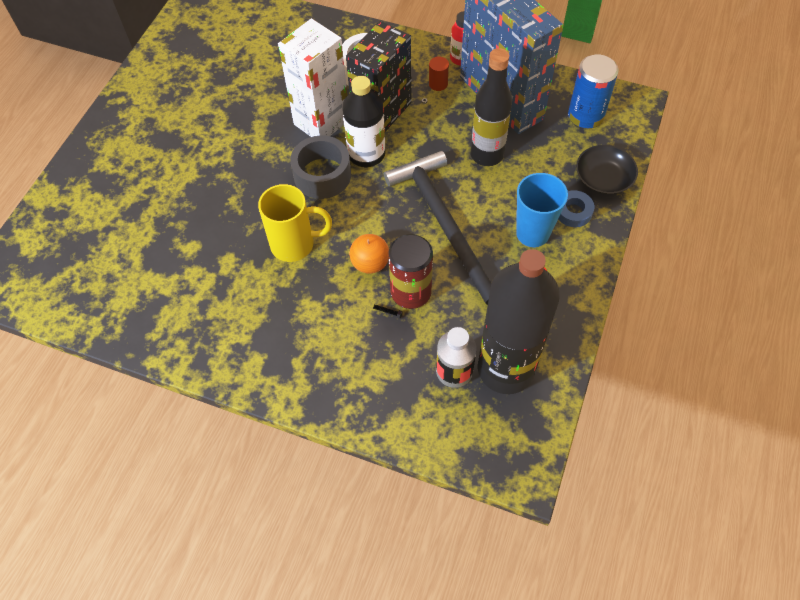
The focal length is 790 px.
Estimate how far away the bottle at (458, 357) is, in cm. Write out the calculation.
Actual span ≈ 5.3 cm
Edges: (437, 354), (474, 360)
Apparent span = sqrt((474 - 437)^2 + (360 - 354)^2) = 37 px
Depth = focal length * actual span / apparent span = 790 * 5.3 / 37 = 113.2 cm
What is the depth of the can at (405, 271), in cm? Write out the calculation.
Actual span ≈ 6.3 cm
Edges: (389, 271), (431, 271)
Apparent span = 431 - 389 = 42 px
Depth = focal length * actual span / apparent span = 790 * 6.3 / 42 = 118.5 cm
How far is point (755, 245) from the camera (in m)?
2.32
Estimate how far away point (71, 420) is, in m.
2.09
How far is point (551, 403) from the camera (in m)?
1.18
